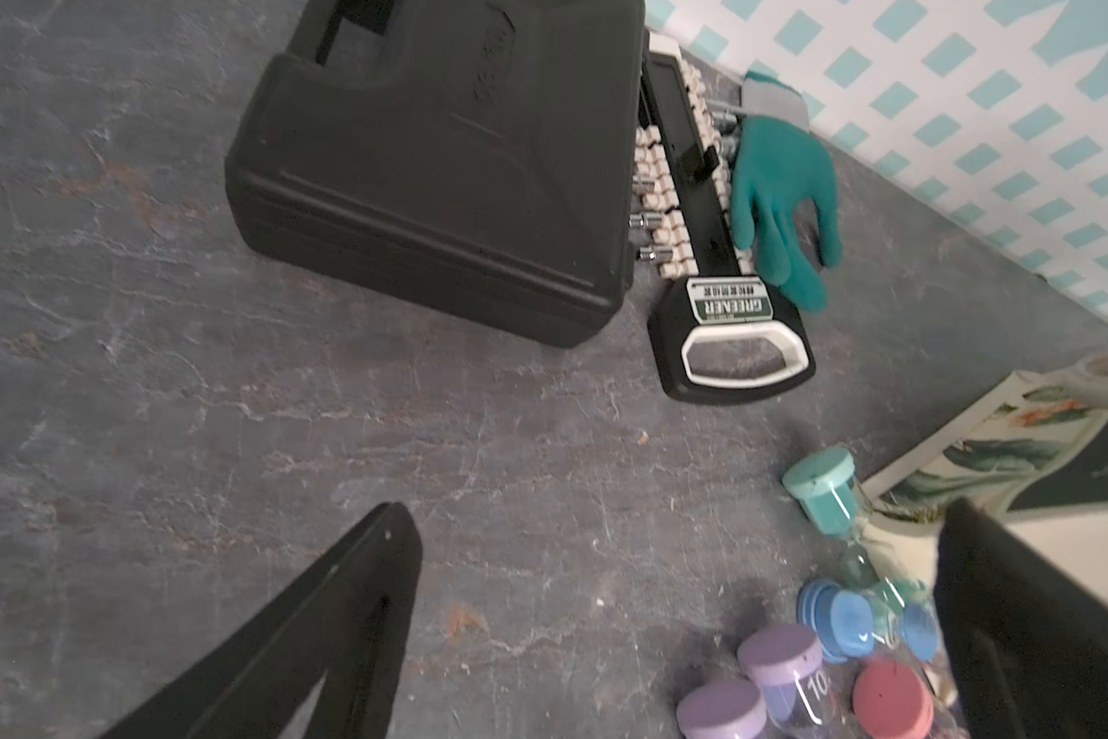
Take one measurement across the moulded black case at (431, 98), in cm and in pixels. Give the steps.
Actual size ≈ 18.7 cm
Endpoints: (284, 52), (631, 162)
Apparent size = sqrt((631 - 284)^2 + (162 - 52)^2) = 364 px
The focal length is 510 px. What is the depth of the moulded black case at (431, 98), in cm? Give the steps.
Depth = focal length * actual size / apparent size = 510 * 18.7 / 364 = 26.2 cm
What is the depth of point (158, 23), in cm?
29.9
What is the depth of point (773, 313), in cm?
35.6
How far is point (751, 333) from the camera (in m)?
0.352
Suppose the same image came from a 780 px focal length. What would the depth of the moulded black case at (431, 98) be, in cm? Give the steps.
Depth = focal length * actual size / apparent size = 780 * 18.7 / 364 = 40.1 cm
